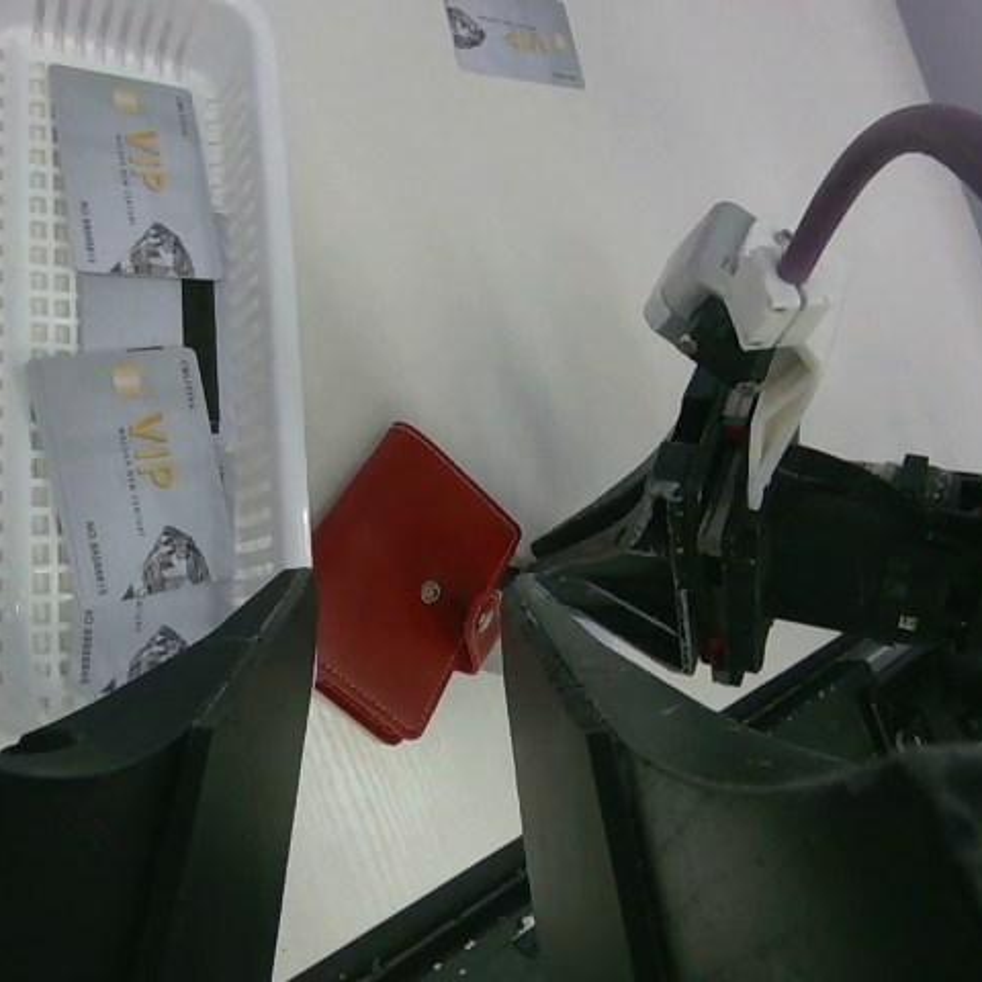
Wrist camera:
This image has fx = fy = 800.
If you counted objects on each side of the photo's vertical midline, which side's count, right or left, would leave out the long white slotted plastic tray @ [205, 46]? right
For the quickest grab of the long white slotted plastic tray @ [205, 46], should the gripper parked at the left or right edge of the picture be used? left
